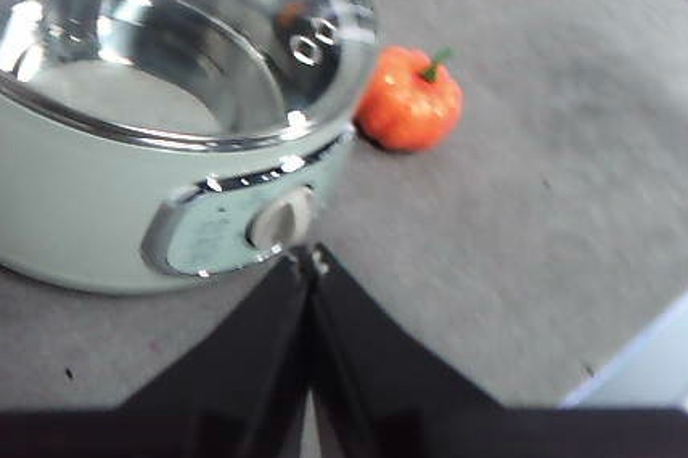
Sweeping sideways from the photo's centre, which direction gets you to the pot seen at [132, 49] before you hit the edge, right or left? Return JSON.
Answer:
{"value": "left"}
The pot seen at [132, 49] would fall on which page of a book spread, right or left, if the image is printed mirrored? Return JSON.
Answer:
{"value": "right"}
